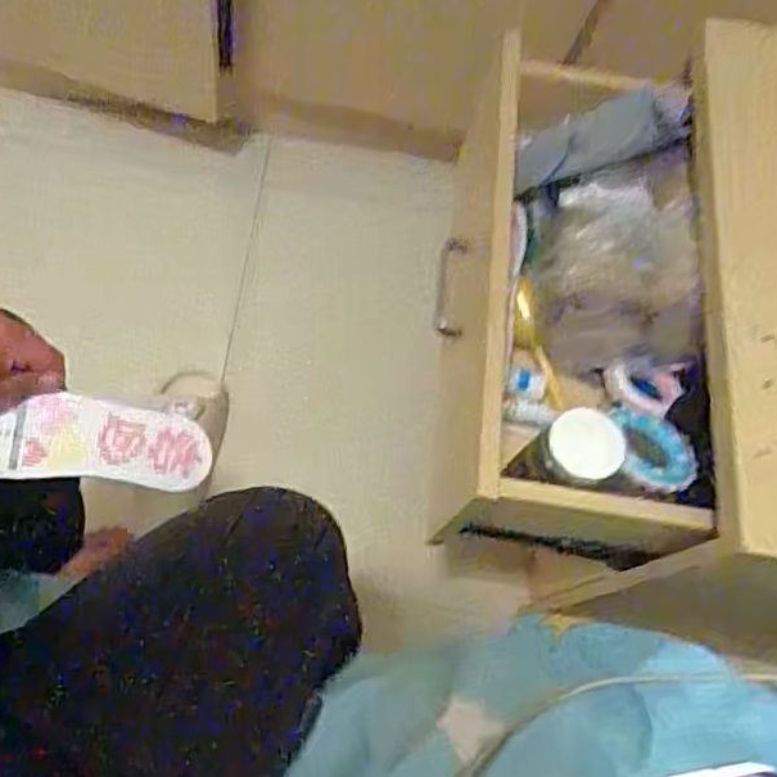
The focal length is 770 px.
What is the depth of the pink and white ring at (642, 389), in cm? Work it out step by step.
Opposite edges: (603, 386), (683, 391)
Actual size ≈ 7.3 cm
Size in the image = √((683 - 603)² + (391 - 386)²) = 80 px
Depth = focal length × actual size / size in the image = 770 × 7.3 / 80 = 70.3 cm
